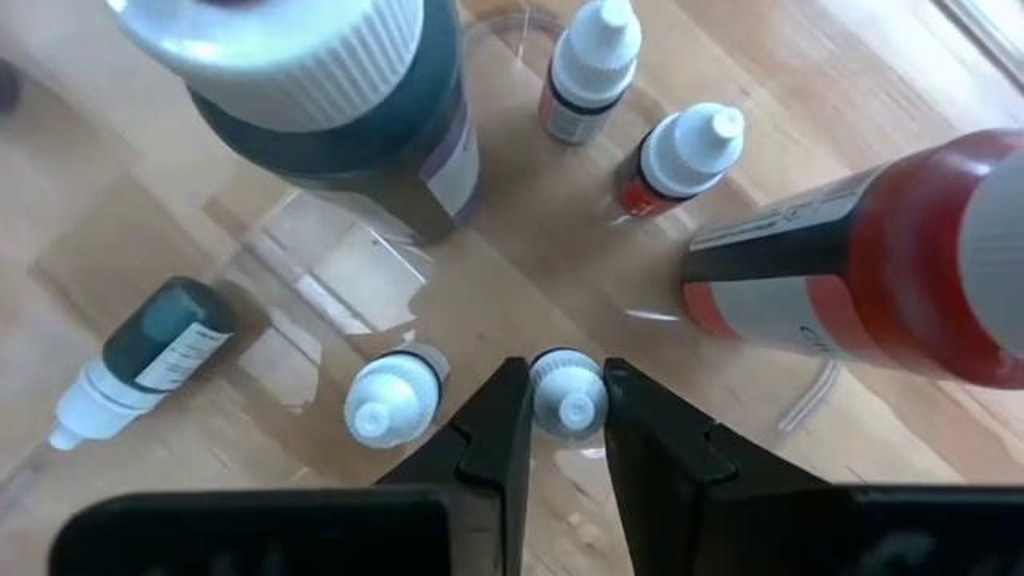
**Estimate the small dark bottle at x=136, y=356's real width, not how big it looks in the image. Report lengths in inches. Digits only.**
0.7

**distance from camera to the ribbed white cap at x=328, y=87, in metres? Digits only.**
0.051

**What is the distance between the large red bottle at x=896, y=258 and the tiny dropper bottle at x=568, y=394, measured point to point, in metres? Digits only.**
0.055

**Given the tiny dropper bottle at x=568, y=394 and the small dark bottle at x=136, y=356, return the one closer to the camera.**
tiny dropper bottle

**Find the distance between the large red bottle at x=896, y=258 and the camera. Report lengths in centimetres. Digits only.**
6.8

